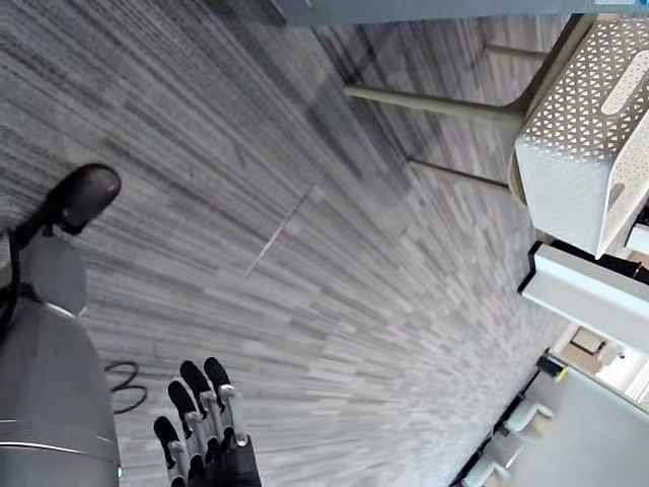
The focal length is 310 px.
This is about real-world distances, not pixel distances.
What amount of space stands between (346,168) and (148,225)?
20.93 inches

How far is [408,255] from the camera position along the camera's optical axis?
1213 millimetres

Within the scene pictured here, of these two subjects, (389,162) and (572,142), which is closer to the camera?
(572,142)

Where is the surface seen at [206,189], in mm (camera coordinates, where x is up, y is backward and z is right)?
(138, -680, -281)

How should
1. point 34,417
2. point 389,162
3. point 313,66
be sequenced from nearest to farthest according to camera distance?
point 34,417 → point 313,66 → point 389,162

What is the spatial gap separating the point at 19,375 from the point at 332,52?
79.8 centimetres

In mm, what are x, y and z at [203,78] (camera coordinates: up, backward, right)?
(329, -587, -248)

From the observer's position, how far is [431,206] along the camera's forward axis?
1.200 meters

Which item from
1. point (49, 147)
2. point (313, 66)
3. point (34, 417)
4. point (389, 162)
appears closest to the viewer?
point (34, 417)

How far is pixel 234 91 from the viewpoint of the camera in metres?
0.633

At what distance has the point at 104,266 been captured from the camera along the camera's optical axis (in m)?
0.601

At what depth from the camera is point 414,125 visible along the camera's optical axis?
1.001 m

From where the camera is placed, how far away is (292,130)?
754mm

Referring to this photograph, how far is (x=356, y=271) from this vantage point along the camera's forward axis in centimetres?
106.5

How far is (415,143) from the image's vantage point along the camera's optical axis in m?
1.034

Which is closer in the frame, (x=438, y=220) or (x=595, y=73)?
(x=595, y=73)

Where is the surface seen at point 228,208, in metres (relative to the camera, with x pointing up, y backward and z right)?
(0.103, -0.732, -0.249)

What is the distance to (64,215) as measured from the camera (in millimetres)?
520

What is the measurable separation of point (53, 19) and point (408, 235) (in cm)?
105.2

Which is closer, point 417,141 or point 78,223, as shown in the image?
point 78,223

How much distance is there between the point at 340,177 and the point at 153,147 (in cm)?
47.8

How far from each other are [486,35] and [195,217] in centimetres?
114.4

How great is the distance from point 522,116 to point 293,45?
49.3 cm
